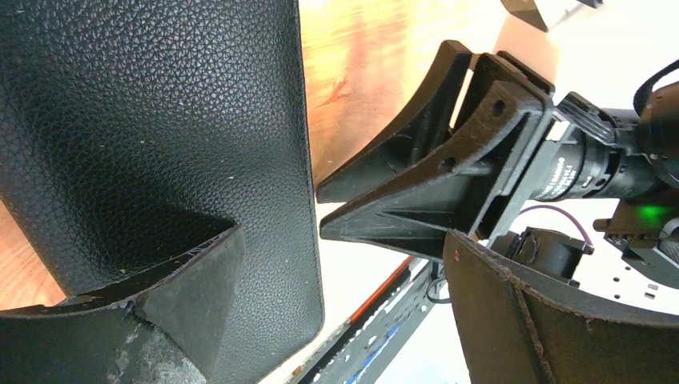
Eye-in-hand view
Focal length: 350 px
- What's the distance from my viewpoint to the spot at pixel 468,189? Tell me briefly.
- It's roughly 178mm from the lens.
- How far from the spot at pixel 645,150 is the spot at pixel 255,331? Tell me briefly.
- I'd say 221mm.
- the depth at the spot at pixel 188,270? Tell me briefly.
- Depth: 96mm.
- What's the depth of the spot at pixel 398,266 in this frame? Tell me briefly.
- I'd say 379mm.
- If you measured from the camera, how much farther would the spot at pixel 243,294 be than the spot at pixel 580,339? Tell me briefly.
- By about 102mm.
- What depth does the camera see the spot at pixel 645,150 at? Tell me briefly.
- Approximately 173mm.
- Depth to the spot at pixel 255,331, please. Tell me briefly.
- Roughly 180mm from the viewpoint.
